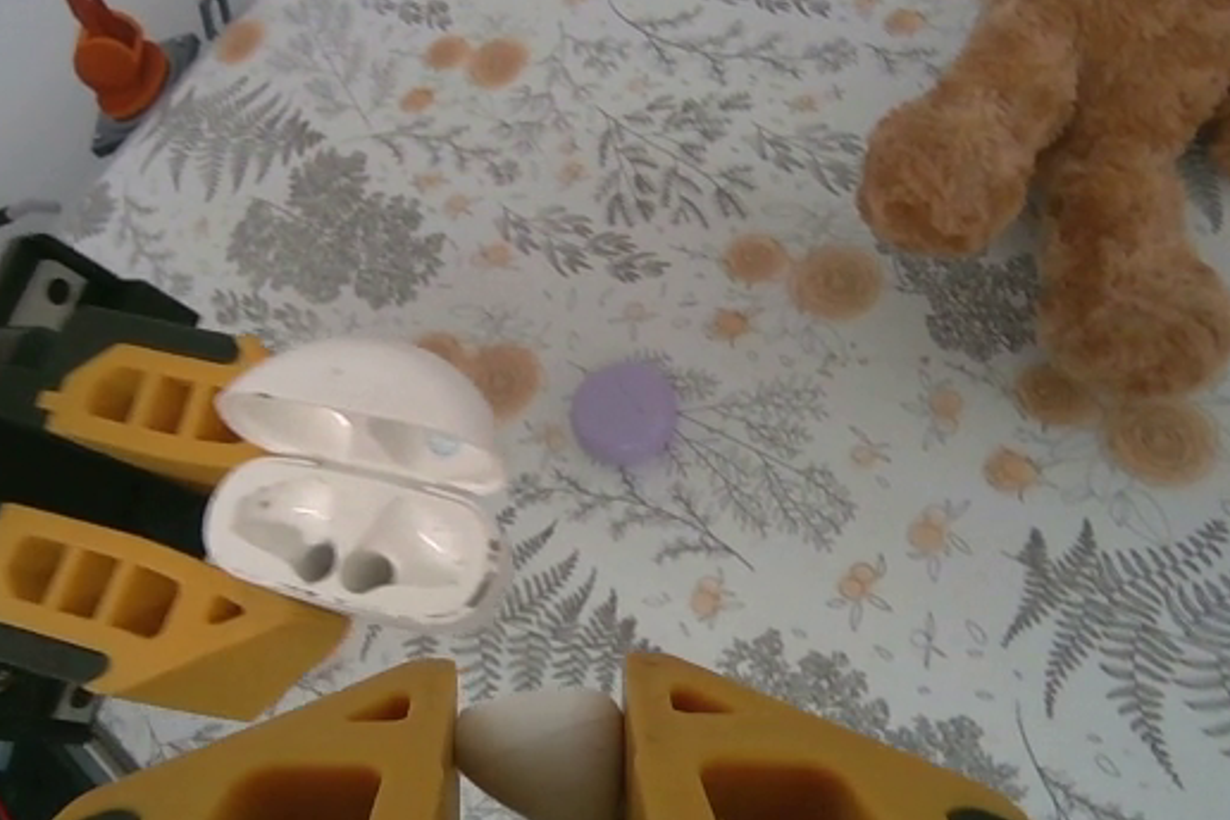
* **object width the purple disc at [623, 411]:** 5.0 cm.
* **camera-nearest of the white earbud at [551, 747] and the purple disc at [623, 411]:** The white earbud.
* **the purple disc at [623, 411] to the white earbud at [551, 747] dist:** 35.2 cm.
